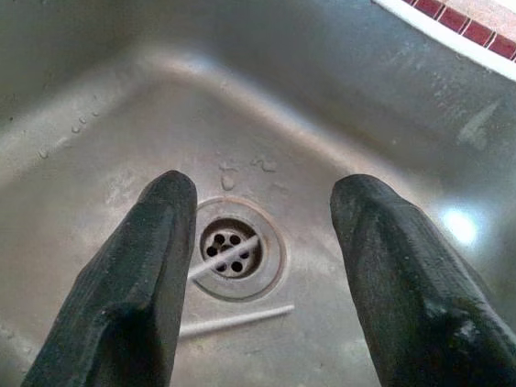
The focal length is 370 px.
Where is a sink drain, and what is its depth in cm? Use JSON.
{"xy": [227, 222], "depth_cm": 30.8}
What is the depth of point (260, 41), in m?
0.325
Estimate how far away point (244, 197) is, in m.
0.324
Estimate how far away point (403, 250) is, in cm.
6.4
